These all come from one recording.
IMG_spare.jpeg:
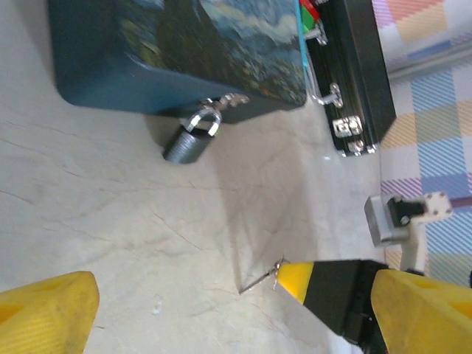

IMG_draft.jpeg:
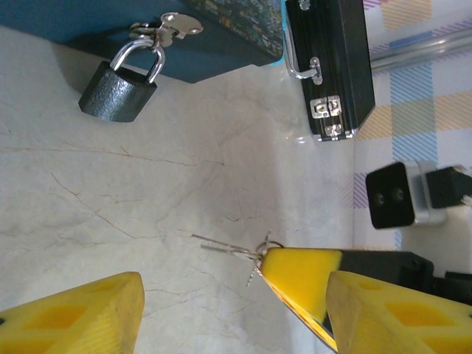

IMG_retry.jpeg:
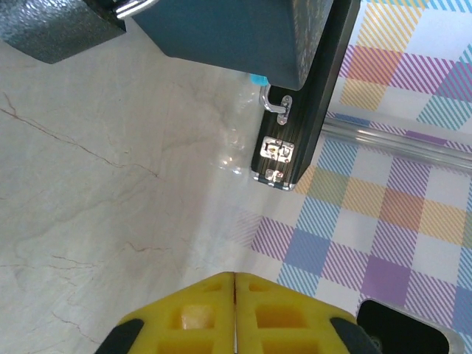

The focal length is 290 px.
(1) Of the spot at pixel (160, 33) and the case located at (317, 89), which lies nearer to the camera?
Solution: spot at pixel (160, 33)
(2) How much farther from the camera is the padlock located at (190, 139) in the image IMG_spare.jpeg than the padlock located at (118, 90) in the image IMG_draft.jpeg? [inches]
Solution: 2.3
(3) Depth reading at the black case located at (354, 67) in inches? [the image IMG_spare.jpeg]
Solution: 16.3
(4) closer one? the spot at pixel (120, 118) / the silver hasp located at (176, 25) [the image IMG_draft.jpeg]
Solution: silver hasp located at (176, 25)
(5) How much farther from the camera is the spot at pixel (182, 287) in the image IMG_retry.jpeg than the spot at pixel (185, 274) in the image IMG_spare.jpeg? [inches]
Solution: 3.1
